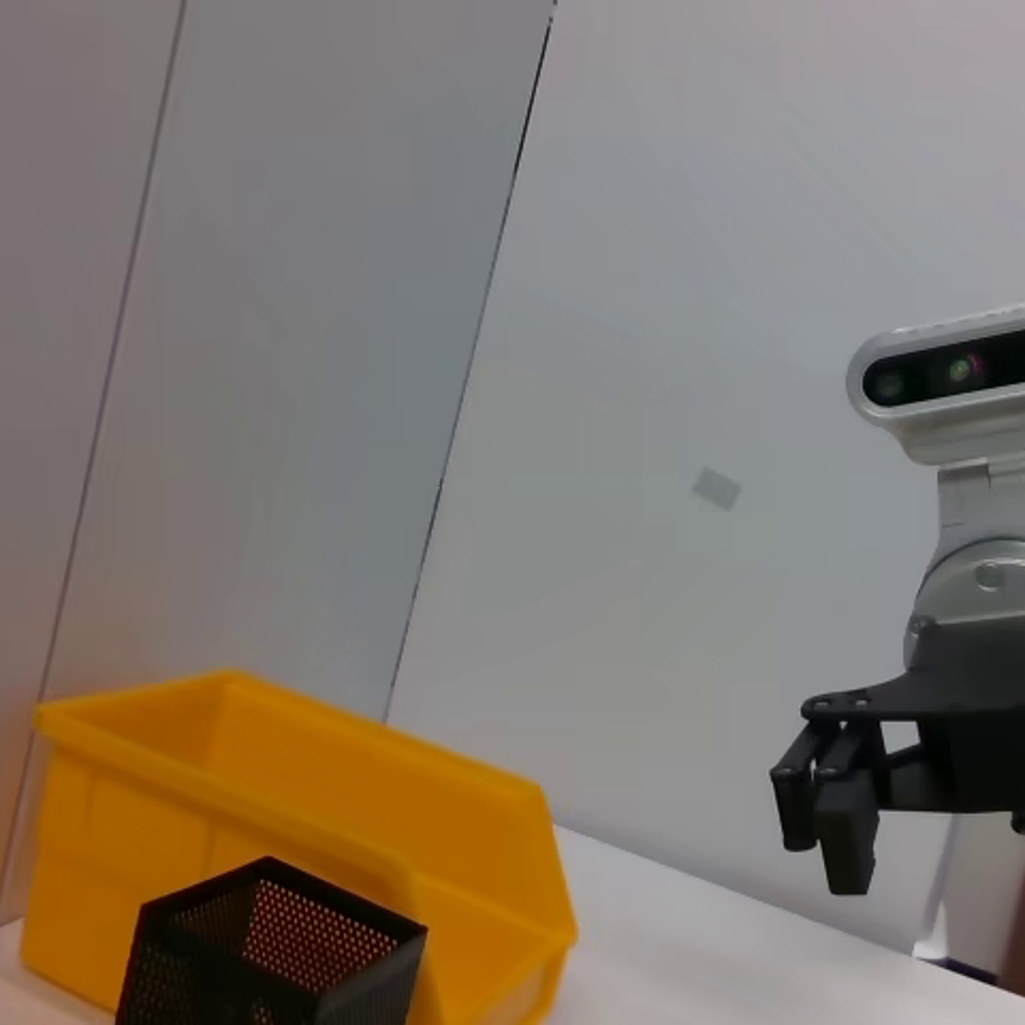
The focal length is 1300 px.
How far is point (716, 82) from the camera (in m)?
0.876
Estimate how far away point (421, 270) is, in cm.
82.8
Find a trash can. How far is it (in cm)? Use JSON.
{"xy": [295, 857], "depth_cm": 50.4}
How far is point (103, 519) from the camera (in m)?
0.594
